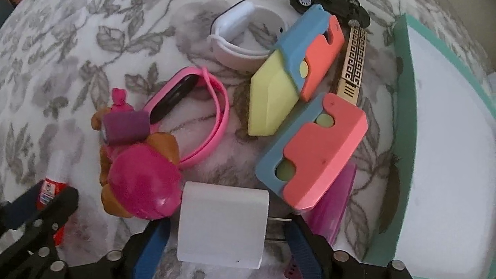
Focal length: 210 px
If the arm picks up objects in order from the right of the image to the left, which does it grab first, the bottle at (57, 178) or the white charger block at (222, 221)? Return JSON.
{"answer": "the white charger block"}
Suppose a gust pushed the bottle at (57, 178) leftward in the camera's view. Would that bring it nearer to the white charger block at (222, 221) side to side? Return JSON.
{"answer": "no"}
